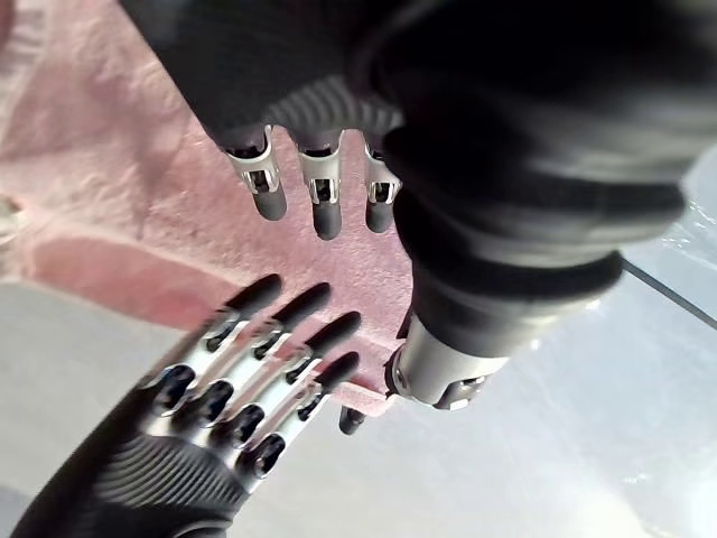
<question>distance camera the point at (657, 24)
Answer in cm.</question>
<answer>It's about 3.6cm away.</answer>
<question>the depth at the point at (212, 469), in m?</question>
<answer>0.121m or so.</answer>
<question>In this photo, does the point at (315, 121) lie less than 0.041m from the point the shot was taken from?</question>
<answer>No.</answer>
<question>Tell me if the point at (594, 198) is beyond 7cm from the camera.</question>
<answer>No.</answer>
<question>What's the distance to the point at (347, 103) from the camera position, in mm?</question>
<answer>Roughly 71mm from the viewpoint.</answer>
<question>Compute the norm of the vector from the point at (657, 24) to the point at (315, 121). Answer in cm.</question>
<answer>My estimate is 6.6cm.</answer>
